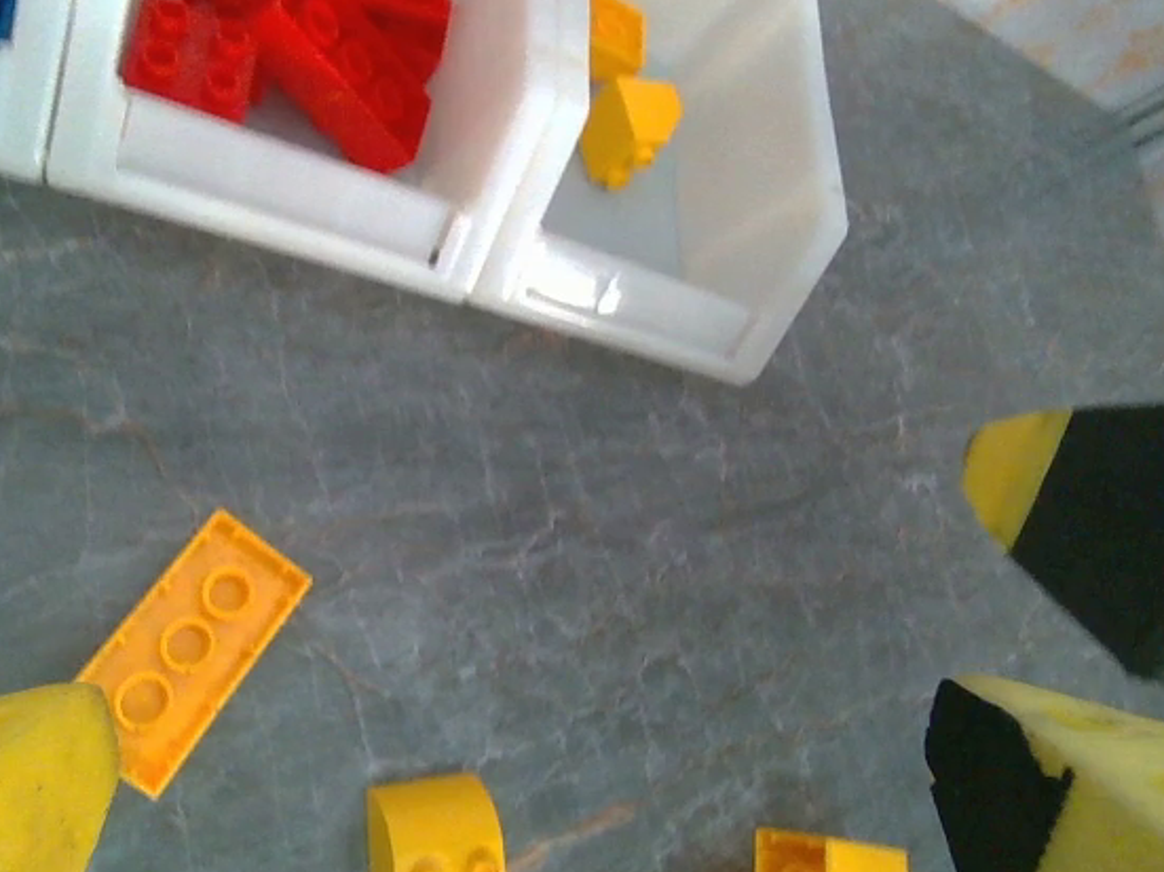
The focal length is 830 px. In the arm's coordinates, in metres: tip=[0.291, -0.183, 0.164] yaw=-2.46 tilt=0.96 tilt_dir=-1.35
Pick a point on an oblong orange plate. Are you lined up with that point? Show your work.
Oblong orange plate: at (193, 647)
Spot straight below the gripper: (213, 734)
Gap right in the image: about -0.009 m
Gap up in the image: about 0.020 m
Image right, in the arm's axes = (cos(yaw), sin(yaw)) = (cos(-2.46), sin(-2.46)) = (-0.777, -0.630)
Image up, in the arm's axes = (-sin(yaw), cos(yaw)) = (0.630, -0.777)
Move = gap right * image right + gap up * image up = -0.009 * (-0.777, -0.630) + 0.020 * (0.630, -0.777) = (0.020, -0.010) m
New position = tip + move = (0.291, -0.183) + (0.020, -0.010) = (0.311, -0.193) m
Length of the move = sqrt(0.020^2 + (-0.010)^2) = 0.022 m
Lined up (within 0.02 m)? 0.022 >= 0.02, so no
